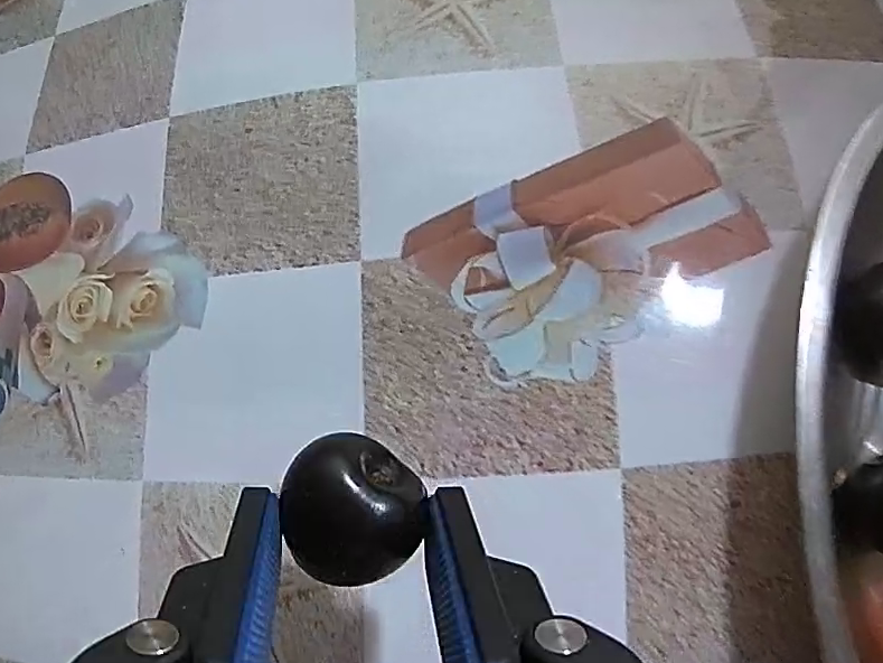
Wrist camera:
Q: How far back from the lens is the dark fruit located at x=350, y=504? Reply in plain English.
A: It's roughly 112 millimeters from the lens.
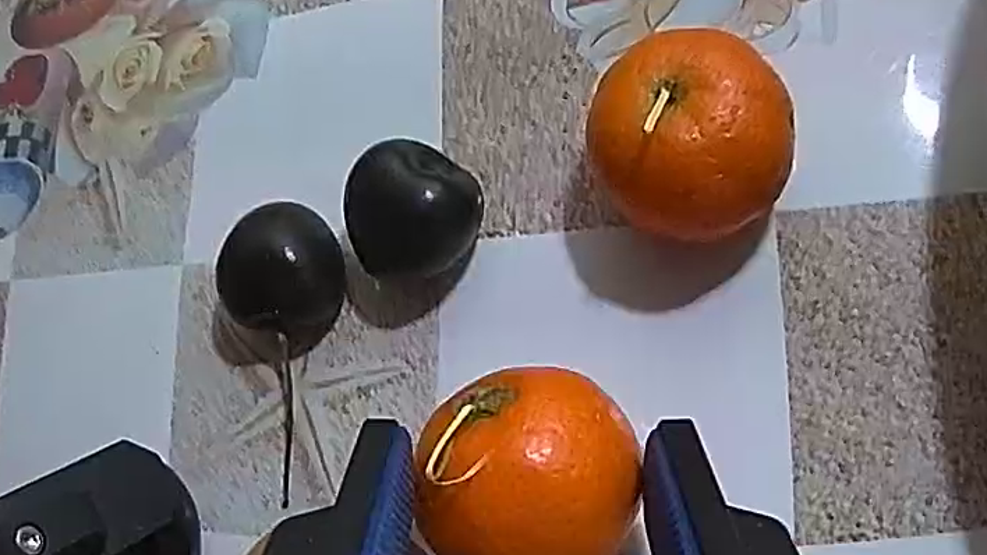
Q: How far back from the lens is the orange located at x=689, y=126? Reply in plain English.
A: It's roughly 133 millimeters from the lens.
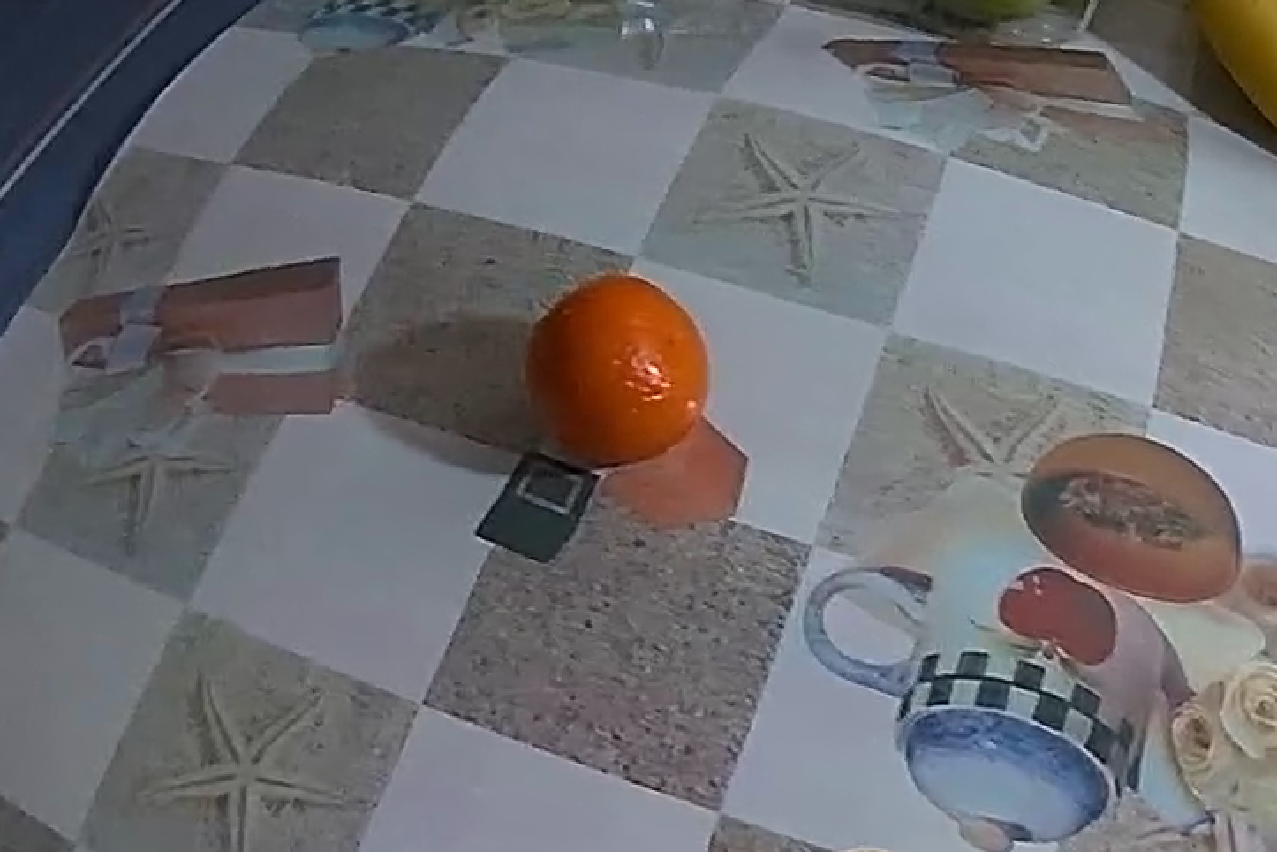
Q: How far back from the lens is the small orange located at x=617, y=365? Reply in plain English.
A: It's roughly 216 millimeters from the lens.
